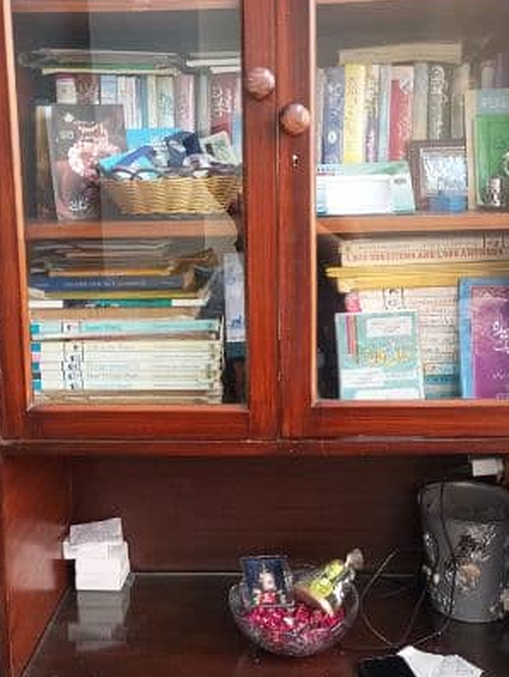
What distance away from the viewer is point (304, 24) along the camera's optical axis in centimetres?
101

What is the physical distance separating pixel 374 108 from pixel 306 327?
1.09 ft

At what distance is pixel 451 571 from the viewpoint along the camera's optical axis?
1.35 meters

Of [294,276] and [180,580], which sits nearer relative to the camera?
[294,276]

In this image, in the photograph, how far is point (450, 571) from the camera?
135 cm

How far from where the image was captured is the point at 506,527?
1.32 metres

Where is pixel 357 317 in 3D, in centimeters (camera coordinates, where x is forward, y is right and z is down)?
(116, 15, -3)

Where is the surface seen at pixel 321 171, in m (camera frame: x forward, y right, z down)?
(1.10, 0.09, -0.23)

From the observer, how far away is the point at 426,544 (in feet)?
4.60

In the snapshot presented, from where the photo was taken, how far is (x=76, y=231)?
1.14 metres

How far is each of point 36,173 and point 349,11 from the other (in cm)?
49

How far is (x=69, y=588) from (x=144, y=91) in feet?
2.90

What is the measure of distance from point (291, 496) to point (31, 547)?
1.54 ft

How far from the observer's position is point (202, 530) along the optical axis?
151cm

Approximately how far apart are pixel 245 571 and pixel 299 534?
168mm

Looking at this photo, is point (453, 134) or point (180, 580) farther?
point (180, 580)

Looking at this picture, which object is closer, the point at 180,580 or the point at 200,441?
the point at 200,441

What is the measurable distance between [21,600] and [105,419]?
0.32m

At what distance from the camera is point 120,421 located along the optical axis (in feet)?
3.72

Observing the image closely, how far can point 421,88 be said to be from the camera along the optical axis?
1138 mm

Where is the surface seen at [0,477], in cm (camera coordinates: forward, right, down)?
(114, -36, 20)
